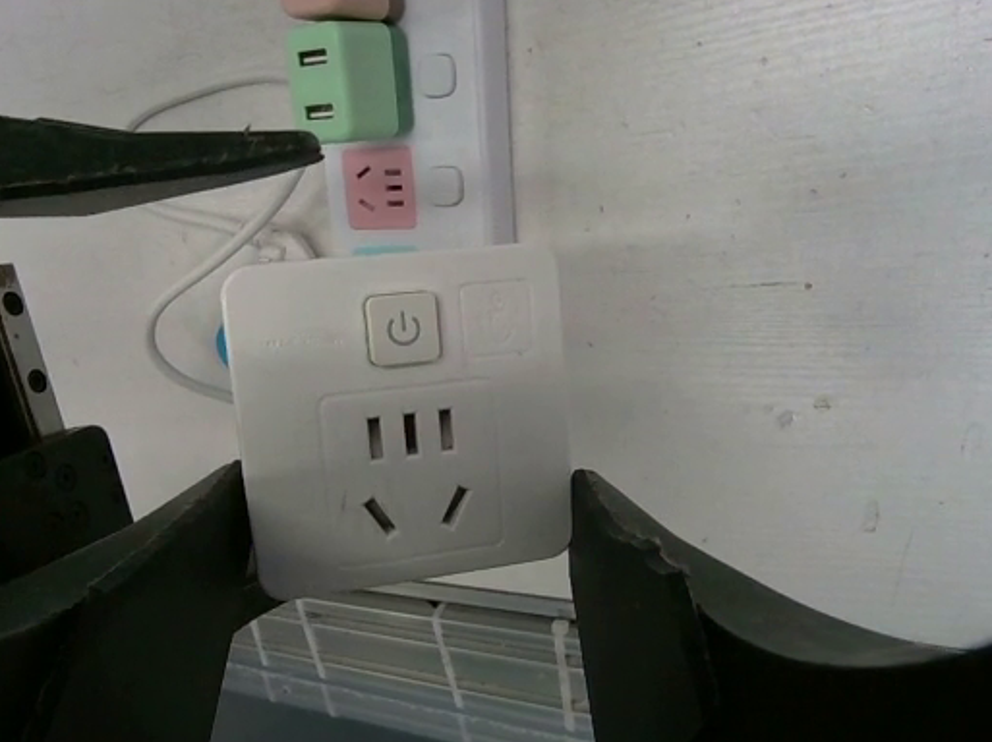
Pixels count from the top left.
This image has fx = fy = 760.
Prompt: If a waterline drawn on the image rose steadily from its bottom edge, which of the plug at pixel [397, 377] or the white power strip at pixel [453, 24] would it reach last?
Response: the white power strip

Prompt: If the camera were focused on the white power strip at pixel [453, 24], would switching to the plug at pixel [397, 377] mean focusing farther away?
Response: no

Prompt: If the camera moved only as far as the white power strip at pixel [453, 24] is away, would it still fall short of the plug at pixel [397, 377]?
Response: no

